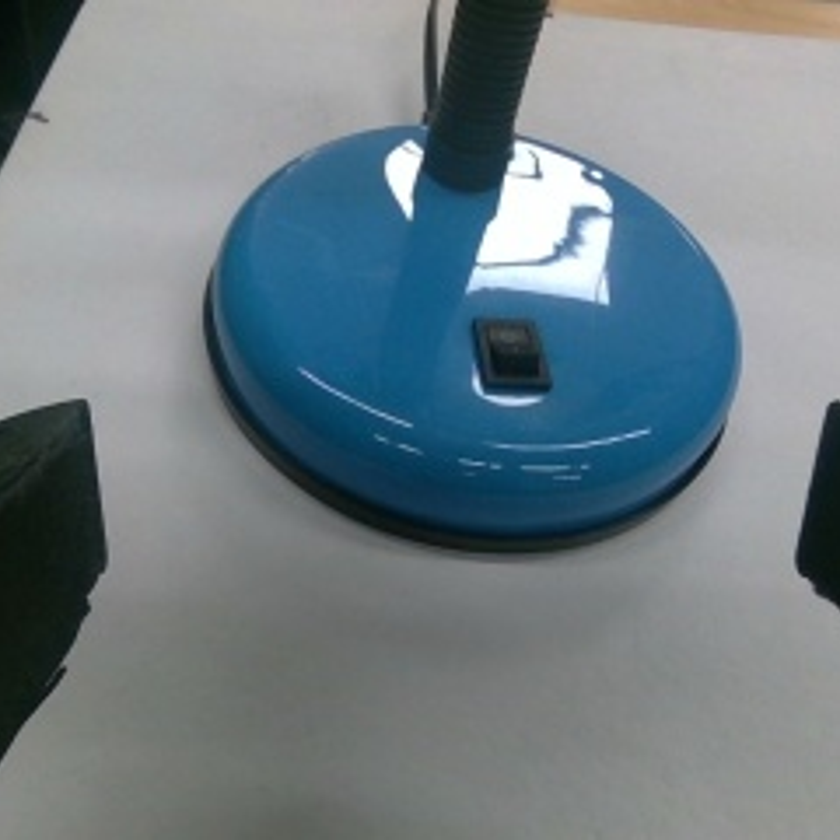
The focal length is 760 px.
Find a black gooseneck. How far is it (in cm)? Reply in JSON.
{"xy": [481, 82], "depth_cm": 19.3}
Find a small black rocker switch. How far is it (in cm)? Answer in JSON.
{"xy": [512, 351], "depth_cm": 17.3}
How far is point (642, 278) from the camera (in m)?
0.20
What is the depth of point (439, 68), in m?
0.31
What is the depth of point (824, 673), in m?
0.16
